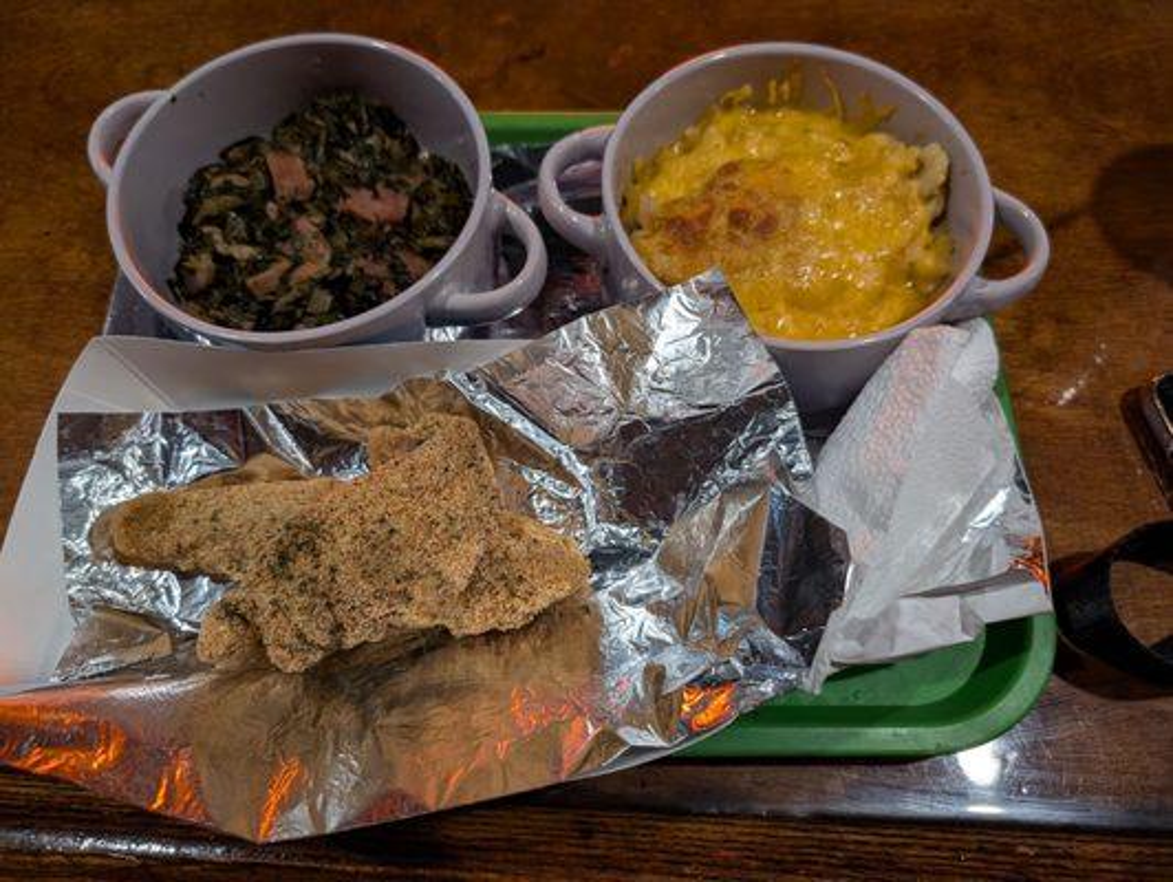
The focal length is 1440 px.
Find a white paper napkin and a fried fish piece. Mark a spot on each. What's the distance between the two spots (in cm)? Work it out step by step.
White paper napkin: at (929, 506), depth ≈ 47.7 cm
Fried fish piece: at (356, 552), depth ≈ 45.8 cm
Difference in the image plane ≈ 18.8 cm
Depth difference = 47.7 - 45.8 = 1.9 cm
Straight-line distance = sqrt(difference in the image plane^2 + depth difference^2) = sqrt(18.8^2 + 1.9^2) = 18.9 cm
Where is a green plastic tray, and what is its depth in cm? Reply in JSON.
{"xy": [889, 689], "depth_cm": 49.1}
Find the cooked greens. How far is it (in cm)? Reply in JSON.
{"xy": [316, 219], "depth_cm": 50.6}
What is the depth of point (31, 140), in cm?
59.0
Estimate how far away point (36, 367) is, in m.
0.547
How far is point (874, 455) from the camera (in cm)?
48.4
